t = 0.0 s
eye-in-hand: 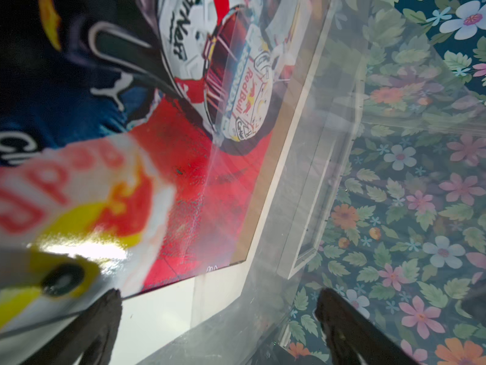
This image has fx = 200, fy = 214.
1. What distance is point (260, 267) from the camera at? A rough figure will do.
Approx. 0.30 metres
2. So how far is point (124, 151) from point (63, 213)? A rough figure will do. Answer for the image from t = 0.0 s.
Approx. 0.03 metres
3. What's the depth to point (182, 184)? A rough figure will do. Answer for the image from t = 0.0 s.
Approx. 0.12 metres
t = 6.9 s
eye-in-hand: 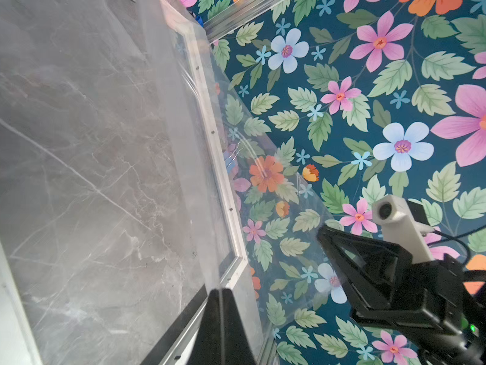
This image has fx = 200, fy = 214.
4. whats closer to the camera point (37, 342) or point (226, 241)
Point (37, 342)
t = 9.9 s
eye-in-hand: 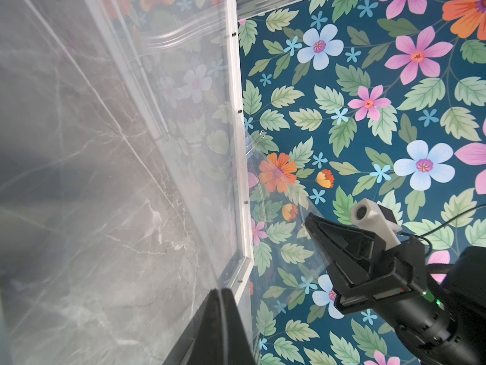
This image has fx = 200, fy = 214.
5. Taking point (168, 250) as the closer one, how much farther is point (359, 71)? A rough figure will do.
Approx. 0.27 metres
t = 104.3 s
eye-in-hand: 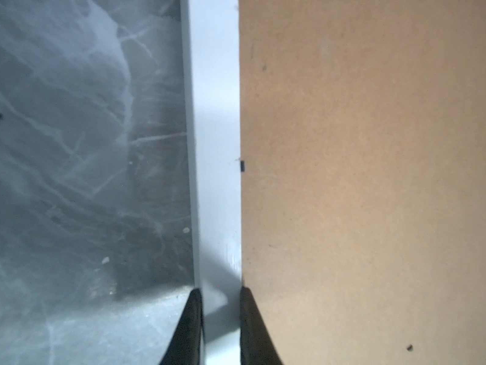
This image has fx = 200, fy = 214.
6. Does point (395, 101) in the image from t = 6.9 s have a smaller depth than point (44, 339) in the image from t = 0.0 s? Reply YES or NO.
NO
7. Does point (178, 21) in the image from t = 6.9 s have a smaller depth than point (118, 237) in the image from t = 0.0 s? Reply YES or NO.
NO
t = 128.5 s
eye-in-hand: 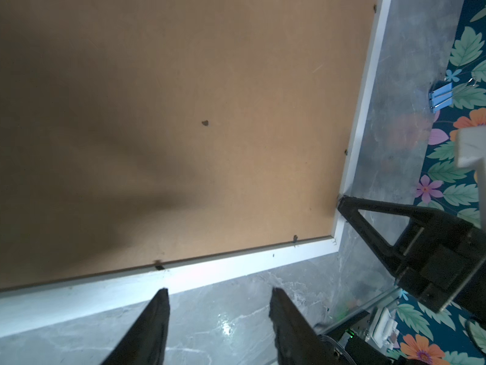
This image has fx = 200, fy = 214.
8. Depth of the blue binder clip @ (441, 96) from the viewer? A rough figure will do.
Approx. 0.47 metres
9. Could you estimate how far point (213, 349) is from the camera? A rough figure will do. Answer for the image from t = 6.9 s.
Approx. 0.06 metres
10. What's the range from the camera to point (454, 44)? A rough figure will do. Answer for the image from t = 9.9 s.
Approx. 0.41 metres
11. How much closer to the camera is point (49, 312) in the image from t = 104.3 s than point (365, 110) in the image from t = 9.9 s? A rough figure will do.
0.36 metres
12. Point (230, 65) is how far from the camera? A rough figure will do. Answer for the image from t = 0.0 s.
Approx. 0.13 metres
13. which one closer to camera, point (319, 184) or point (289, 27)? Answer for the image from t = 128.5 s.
Point (289, 27)
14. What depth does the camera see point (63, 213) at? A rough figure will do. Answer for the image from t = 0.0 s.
Approx. 0.07 metres
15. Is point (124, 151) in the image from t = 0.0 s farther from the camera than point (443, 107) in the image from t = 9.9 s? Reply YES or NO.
NO
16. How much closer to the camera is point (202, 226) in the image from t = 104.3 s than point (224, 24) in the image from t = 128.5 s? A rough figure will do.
0.06 metres
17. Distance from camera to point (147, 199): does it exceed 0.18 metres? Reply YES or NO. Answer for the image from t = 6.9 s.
YES
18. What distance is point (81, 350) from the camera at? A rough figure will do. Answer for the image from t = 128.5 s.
Approx. 0.12 metres
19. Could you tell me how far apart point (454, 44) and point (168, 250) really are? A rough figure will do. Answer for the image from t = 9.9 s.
Approx. 0.57 metres
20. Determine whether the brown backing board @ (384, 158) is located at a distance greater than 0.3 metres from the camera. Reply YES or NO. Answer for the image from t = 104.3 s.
NO
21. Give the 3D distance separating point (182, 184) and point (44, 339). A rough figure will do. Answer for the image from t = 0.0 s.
Approx. 0.09 metres
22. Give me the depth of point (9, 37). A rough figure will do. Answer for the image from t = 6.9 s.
Approx. 0.14 metres
